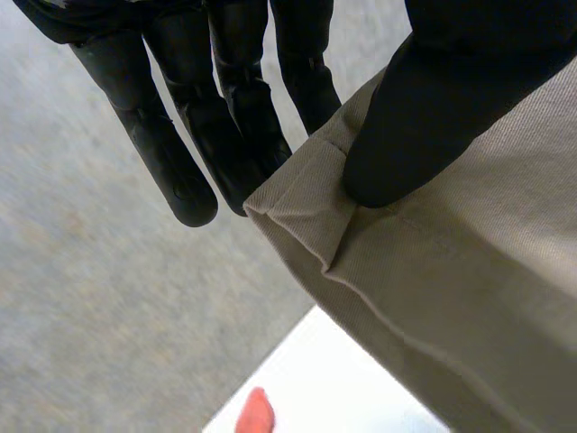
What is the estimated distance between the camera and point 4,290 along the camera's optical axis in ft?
1.775

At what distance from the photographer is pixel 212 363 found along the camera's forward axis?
0.641 m

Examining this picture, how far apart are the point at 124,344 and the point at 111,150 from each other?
0.328m

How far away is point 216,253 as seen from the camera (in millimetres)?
648

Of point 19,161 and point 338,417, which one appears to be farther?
point 19,161

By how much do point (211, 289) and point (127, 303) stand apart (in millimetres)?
141

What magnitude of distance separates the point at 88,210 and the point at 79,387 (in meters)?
0.289

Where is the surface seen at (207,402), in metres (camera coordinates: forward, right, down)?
(0.637, -0.148, 0.332)

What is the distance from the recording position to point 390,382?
1.339 feet

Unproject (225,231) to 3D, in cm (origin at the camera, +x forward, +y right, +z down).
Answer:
(65.4, -11.7, 2.2)

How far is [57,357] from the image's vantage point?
56.2 centimetres

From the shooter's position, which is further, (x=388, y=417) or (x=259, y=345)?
(x=259, y=345)

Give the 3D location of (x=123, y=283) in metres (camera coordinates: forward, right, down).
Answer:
(0.595, -0.281, 0.108)

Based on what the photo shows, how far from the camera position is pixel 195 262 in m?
0.635

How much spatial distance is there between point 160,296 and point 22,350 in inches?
8.43

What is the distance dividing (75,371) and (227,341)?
0.816 ft

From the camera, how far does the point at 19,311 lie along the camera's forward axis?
0.547 m

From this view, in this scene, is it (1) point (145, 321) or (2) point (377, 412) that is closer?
(2) point (377, 412)

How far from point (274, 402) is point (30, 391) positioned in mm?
384

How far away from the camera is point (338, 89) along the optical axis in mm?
737

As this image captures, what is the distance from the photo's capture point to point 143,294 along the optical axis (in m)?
0.606
